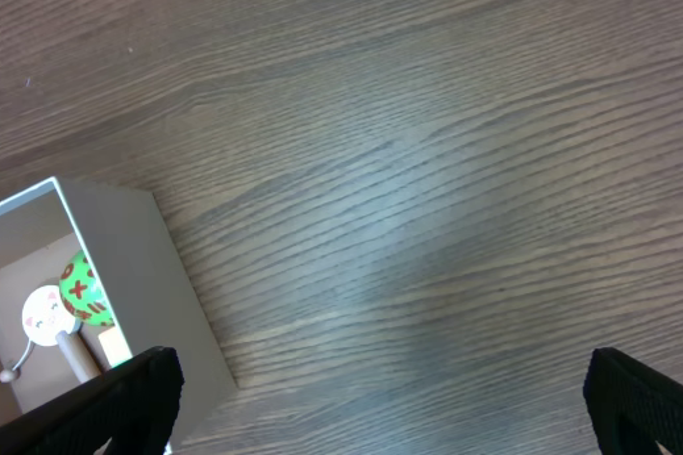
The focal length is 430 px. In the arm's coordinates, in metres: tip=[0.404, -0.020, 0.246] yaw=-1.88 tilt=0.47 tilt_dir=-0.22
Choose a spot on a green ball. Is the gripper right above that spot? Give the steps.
Green ball: pixel (83, 297)
Going straight down, the gripper lands at: (392, 271)
Error right in the image ~ -0.216 m
Error up in the image ~ -0.017 m
Image right, in the arm's axes = (cos(yaw), sin(yaw)) = (cos(-1.88), sin(-1.88)) = (-0.304, -0.953)
Image up, in the arm's axes = (-sin(yaw), cos(yaw)) = (0.953, -0.304)
Move = error right * image right + error up * image up = -0.216 * (-0.304, -0.953) + (-0.017) * (0.953, -0.304) = (0.049, 0.211) m
Target = tip + move = (0.404, -0.020) + (0.049, 0.211) = (0.453, 0.191) m
Length of the move = sqrt(0.049**2 + 0.211**2) = 0.217 m
Lined up (within 0.02 m)? 0.217 >= 0.02, so no
